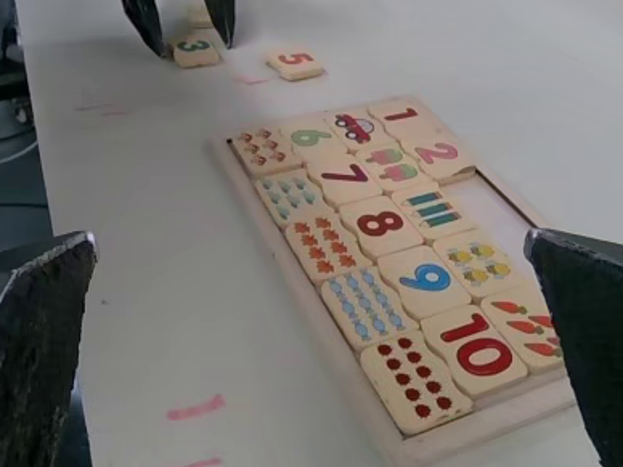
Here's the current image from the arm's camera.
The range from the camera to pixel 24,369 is three inches.
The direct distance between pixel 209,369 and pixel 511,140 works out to eight inches.
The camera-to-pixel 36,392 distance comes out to three inches.
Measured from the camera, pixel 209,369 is nine inches away.
